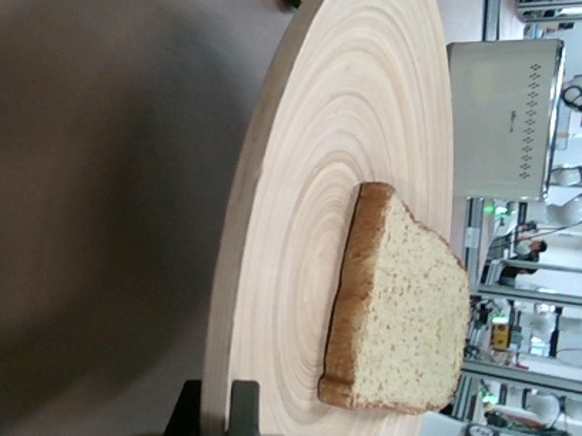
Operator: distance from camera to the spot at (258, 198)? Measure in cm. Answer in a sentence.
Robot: The camera is separated from the spot at (258, 198) by 14.0 cm.
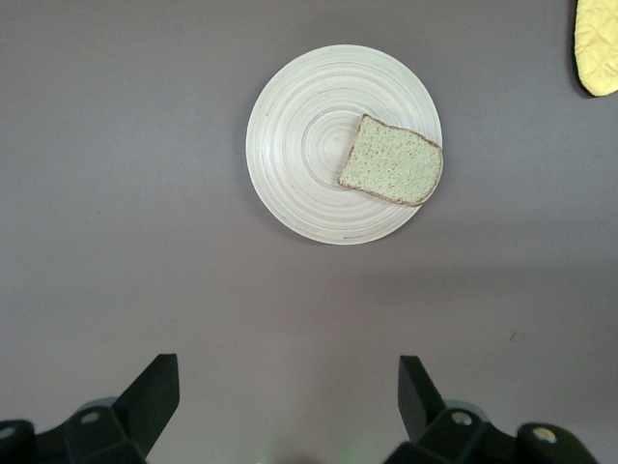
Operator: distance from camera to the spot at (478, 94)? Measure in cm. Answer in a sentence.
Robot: The camera is separated from the spot at (478, 94) by 60.4 cm.
